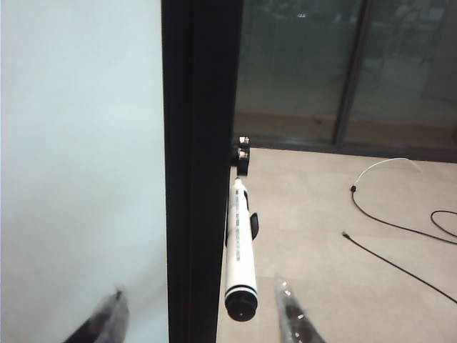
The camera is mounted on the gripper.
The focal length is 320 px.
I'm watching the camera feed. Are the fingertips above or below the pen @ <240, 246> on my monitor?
The fingertips appear below the pen @ <240, 246> in the shot.
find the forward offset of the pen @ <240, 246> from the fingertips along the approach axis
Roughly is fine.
7 centimeters.
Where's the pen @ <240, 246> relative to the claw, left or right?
Right!
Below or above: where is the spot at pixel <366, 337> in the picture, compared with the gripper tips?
In the picture, the spot at pixel <366, 337> is below the gripper tips.
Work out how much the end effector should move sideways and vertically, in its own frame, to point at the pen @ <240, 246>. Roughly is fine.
1 centimeter to the right, 5 centimeters down.
